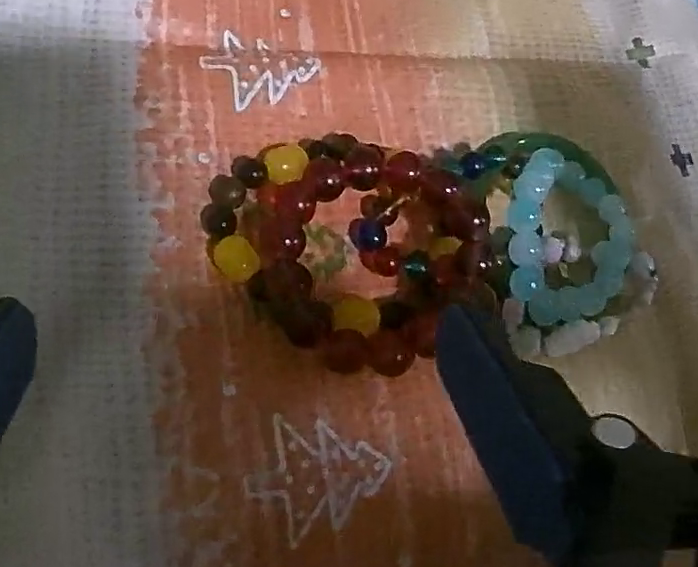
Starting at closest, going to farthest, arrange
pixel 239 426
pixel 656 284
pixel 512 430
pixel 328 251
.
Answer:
pixel 512 430, pixel 239 426, pixel 328 251, pixel 656 284

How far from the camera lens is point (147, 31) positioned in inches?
7.66

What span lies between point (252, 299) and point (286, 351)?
0.018 metres

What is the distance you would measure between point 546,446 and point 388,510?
98mm

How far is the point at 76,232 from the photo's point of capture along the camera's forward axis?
0.168 metres

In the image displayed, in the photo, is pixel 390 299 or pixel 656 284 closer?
pixel 390 299

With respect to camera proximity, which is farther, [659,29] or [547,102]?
[659,29]

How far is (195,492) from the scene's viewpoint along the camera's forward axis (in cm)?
15.8

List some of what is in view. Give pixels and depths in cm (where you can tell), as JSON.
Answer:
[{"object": "light blue bead bracelet", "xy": [567, 260]}, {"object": "striped cloth", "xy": [27, 50], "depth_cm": 17.7}]

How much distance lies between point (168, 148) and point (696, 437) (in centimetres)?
22.7

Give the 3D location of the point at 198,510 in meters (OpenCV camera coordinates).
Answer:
(-0.038, 0.063, 0.156)

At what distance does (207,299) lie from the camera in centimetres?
17.6

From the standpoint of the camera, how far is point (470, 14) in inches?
9.51

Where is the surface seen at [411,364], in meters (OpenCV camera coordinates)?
(0.019, 0.025, 0.185)

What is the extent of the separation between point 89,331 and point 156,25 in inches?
4.37

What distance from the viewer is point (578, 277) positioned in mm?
218

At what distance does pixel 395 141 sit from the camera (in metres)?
0.213

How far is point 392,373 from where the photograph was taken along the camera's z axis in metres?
0.182
